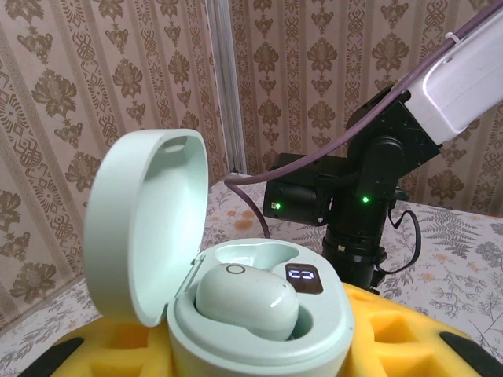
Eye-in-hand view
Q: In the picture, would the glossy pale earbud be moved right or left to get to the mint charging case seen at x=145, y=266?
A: left
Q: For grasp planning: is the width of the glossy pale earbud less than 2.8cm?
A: yes
